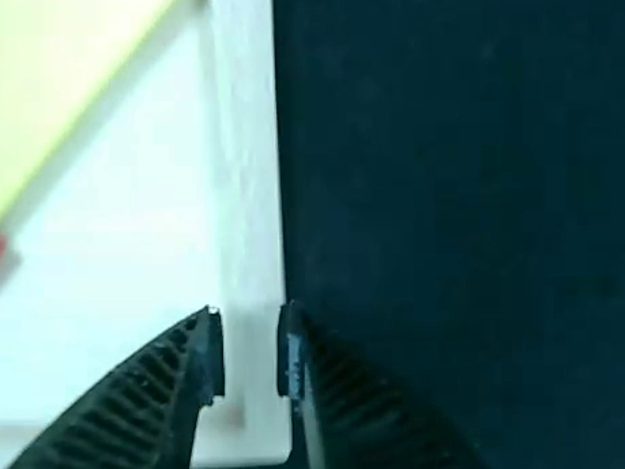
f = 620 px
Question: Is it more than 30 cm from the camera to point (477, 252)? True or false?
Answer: False

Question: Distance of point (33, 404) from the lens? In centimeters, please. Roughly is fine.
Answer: 16 cm

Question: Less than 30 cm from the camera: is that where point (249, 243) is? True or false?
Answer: True

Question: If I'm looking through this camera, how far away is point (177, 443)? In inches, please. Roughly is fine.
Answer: 4 in

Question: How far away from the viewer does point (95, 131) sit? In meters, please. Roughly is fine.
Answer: 0.13 m

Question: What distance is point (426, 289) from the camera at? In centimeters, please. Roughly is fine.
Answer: 15 cm

